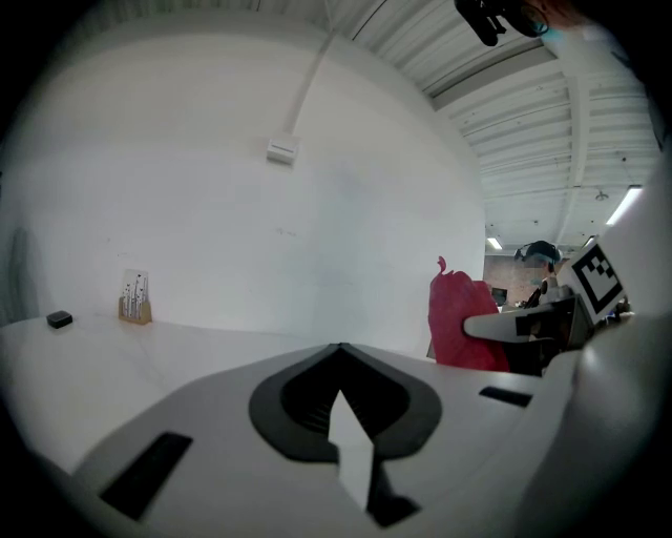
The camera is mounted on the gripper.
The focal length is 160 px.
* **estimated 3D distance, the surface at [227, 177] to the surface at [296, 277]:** 37.0 cm
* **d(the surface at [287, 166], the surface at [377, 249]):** 44.1 cm
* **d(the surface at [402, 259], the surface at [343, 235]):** 31.1 cm
